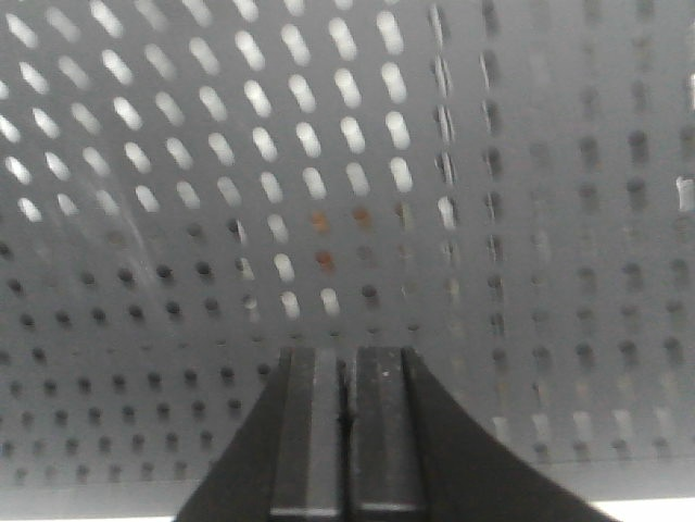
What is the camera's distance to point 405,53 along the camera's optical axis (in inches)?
6.40

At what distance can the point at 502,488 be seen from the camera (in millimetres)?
62

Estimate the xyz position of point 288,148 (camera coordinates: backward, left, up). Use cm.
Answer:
(-17.6, 1.9, 3.1)

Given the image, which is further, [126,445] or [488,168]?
[126,445]

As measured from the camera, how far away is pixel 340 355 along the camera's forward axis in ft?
0.65

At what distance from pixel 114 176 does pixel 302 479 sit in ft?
0.48

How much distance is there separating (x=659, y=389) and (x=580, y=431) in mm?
32

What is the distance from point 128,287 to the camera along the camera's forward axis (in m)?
0.20

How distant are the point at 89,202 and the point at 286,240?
7.0 centimetres

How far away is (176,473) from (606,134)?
20.9 centimetres

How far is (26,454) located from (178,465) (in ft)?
0.22

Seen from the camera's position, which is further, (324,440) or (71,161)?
(71,161)

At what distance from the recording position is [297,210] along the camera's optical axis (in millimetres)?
182

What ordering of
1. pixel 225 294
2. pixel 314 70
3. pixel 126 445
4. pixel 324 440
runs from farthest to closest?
pixel 126 445, pixel 225 294, pixel 314 70, pixel 324 440

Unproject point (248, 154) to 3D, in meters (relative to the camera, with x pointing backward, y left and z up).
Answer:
(-0.177, 0.032, 0.029)

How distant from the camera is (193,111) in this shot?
0.17 meters

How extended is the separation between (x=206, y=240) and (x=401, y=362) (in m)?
0.11

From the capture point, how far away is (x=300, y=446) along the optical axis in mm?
78

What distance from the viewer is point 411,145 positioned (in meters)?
0.17

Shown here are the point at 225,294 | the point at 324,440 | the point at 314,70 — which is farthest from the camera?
the point at 225,294

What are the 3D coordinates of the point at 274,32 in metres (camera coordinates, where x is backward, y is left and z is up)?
(-0.165, 0.022, 0.065)

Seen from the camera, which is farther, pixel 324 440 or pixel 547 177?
pixel 547 177

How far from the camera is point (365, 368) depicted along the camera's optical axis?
0.326ft
